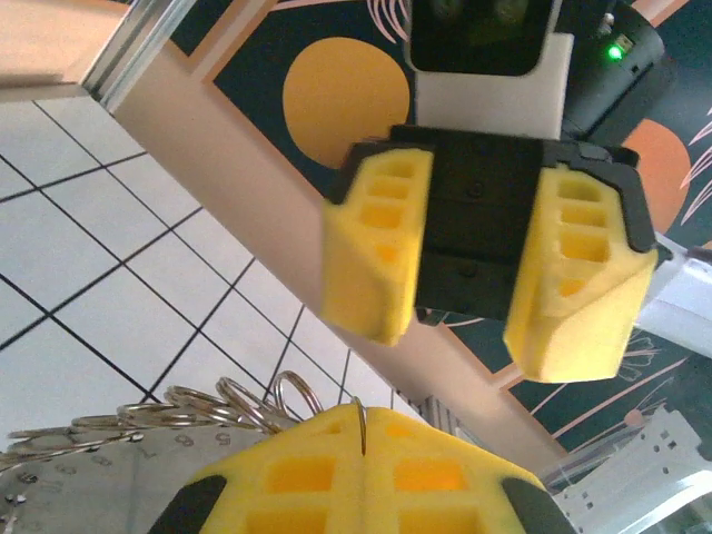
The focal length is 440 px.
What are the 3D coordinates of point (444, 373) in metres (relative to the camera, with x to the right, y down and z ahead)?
(0.162, 0.186, 0.789)

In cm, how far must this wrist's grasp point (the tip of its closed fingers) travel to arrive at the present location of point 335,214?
5.3

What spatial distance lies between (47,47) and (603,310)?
0.623 metres

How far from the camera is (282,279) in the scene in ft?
2.427

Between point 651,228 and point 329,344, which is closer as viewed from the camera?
point 651,228

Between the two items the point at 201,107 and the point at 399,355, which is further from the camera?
the point at 399,355

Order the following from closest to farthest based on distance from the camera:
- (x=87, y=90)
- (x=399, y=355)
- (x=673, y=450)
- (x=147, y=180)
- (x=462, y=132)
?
(x=462, y=132) < (x=673, y=450) < (x=147, y=180) < (x=87, y=90) < (x=399, y=355)

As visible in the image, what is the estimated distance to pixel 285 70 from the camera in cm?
60.6

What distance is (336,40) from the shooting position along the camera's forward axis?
1.914ft

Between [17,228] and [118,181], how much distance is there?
0.500 feet

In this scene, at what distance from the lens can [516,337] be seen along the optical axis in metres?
0.120

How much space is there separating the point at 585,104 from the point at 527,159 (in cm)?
8.1

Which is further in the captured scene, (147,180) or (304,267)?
(304,267)

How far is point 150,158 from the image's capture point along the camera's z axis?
0.583 m

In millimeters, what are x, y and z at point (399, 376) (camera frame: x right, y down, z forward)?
(83, 194, 797)

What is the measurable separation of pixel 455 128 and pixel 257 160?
21.45 inches

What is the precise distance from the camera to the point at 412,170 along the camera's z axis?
0.434 feet

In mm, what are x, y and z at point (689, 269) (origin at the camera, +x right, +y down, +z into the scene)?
(197, 0, 256)

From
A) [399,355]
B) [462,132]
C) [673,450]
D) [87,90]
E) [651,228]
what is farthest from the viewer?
[399,355]

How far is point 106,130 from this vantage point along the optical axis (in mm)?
545

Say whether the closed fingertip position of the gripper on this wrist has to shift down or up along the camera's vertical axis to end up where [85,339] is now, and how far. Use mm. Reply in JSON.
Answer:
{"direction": "down", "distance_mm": 23}

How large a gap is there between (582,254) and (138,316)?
400mm

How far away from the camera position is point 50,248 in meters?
0.381

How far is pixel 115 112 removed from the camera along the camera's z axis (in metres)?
0.650

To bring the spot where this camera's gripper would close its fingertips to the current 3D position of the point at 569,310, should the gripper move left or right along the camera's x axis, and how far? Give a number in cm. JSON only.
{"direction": "right", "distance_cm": 4.3}

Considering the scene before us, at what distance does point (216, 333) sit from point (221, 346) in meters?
0.017

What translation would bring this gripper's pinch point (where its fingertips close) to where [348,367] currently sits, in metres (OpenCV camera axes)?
(-0.009, 0.110, 0.552)
